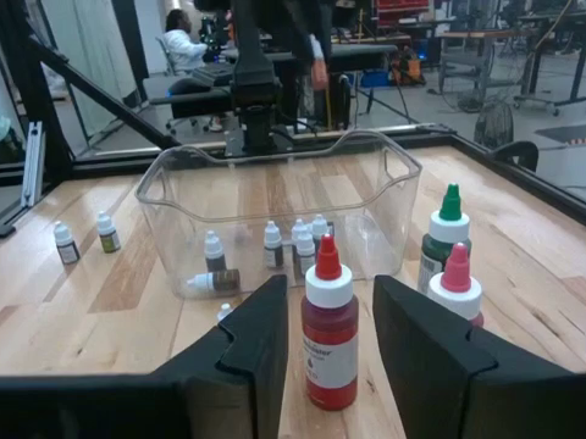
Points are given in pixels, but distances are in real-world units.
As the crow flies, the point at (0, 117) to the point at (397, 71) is 332.3 centimeters.
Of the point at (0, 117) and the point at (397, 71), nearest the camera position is the point at (0, 117).
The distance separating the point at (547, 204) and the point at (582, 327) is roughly 24.2 centimeters.
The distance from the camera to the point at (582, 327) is 31.3 centimeters.
